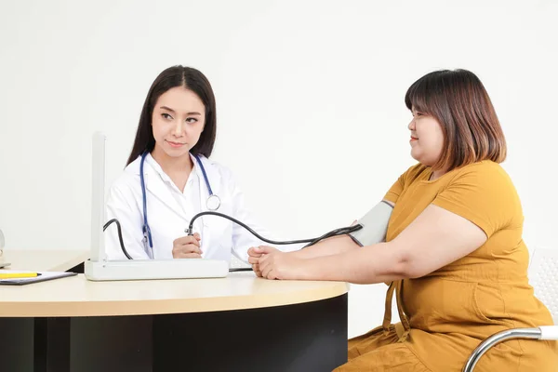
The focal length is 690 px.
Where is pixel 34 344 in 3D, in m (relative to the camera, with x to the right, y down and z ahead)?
(-0.47, 0.30, 1.33)

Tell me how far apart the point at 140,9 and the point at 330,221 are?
1.60 metres

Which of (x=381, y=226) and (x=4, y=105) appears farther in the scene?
(x=4, y=105)

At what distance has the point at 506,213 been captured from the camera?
1601 millimetres

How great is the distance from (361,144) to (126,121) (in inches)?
52.3

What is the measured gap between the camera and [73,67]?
386cm

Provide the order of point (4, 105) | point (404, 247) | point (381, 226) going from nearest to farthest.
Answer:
1. point (404, 247)
2. point (381, 226)
3. point (4, 105)

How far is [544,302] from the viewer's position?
86.0 inches

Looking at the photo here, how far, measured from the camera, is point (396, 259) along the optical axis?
160cm

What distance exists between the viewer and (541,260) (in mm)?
2211

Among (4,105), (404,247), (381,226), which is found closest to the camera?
(404,247)

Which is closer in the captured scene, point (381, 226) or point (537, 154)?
point (381, 226)

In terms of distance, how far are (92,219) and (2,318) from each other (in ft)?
1.83

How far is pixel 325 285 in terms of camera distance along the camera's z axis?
1550 mm

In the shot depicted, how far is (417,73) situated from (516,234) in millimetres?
2424

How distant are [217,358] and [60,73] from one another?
2.54m

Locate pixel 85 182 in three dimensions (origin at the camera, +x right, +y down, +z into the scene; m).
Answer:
(-1.09, -0.02, 3.89)

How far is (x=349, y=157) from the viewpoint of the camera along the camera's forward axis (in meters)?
3.93

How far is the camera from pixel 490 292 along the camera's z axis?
1.59 meters

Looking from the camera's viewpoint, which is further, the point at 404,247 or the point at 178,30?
the point at 178,30

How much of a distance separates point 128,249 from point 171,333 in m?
0.41

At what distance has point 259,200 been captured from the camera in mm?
3883

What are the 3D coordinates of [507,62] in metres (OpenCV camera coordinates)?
(1.31, -0.70, 3.96)
